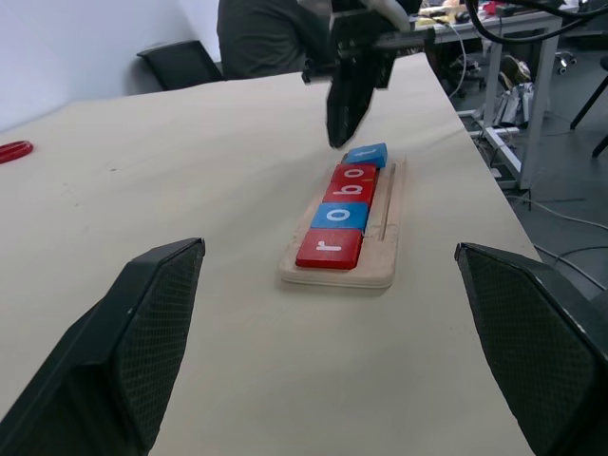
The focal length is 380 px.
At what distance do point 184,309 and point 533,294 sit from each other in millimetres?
74

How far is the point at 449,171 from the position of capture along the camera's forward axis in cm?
30.2

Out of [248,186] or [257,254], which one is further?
[248,186]

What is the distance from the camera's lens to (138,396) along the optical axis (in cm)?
6.4

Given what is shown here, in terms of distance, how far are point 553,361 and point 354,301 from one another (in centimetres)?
13.6

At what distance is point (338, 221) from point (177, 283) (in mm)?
155

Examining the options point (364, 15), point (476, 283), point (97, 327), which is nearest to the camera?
point (97, 327)

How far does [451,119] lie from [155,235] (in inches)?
12.50

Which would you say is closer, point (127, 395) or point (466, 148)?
point (127, 395)

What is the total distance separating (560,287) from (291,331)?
136mm

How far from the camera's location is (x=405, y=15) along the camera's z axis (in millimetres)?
273

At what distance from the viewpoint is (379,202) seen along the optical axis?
0.25 metres

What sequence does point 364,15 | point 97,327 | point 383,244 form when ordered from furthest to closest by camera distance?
1. point 364,15
2. point 383,244
3. point 97,327

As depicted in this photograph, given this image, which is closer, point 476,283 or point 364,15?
point 476,283

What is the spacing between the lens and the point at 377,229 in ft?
0.74

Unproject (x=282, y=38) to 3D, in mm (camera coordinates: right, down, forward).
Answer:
(-64, -571, 1094)

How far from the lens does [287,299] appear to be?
210mm

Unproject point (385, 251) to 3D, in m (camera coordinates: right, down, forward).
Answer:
(0.044, 0.011, 0.205)

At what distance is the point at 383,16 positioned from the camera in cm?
27.0

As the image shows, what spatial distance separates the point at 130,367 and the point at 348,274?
0.14 meters

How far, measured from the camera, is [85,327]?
61 millimetres

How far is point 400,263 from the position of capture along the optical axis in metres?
0.22

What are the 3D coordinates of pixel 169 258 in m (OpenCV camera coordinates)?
(-0.028, 0.006, 0.078)
